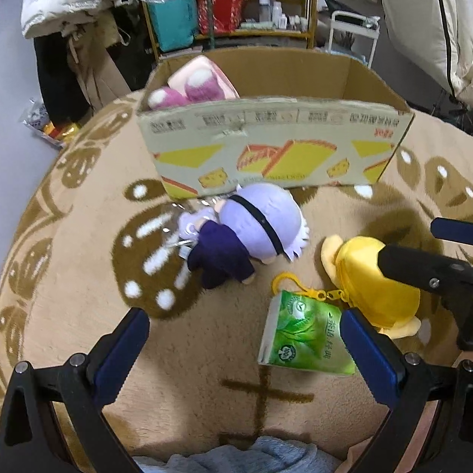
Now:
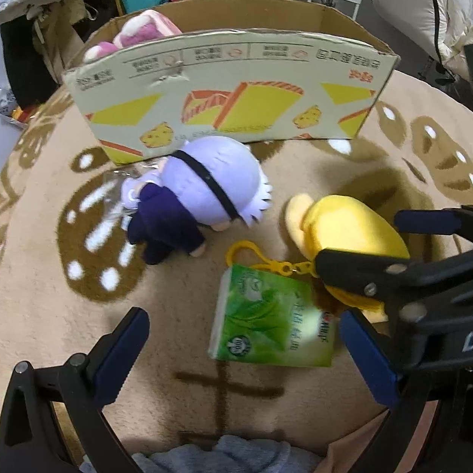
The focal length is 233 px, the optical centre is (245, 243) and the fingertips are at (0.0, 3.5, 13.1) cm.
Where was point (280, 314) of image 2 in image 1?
[318, 330]
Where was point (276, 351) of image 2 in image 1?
[314, 358]
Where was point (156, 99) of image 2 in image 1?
[218, 148]
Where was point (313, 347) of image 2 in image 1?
[341, 356]
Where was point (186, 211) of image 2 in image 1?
[242, 246]
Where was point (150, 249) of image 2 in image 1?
[207, 275]
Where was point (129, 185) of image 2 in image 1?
[187, 218]
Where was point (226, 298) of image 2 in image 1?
[277, 316]
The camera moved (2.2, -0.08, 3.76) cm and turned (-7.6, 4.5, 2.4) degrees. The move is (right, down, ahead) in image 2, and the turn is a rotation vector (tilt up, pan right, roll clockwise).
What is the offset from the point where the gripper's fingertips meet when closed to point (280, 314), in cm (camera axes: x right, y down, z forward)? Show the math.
Match in image 1: (318, 330)
Lens distortion: too large to triangulate
Depth ≈ 12.4 cm
Right of the camera ≈ 2.0 cm
Down from the camera ≈ 3.9 cm
Offset = (right, down, depth) - fingertips = (2.0, 3.9, 12.4) - (0.0, 3.5, 13.1) = (2.0, 0.4, -0.7) cm
If I closed now, would that point be between the fingertips? maybe
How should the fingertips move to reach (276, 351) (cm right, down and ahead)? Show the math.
Match in image 1: (314, 358)
Lens distortion: too large to triangulate
Depth ≈ 11.7 cm
Right of the camera ≈ 1.7 cm
Down from the camera ≈ 5.9 cm
Offset = (right, down, depth) - fingertips = (1.7, 5.9, 11.7) - (0.0, 3.5, 13.1) = (1.7, 2.4, -1.4) cm
If I closed now, would that point be between the fingertips? no
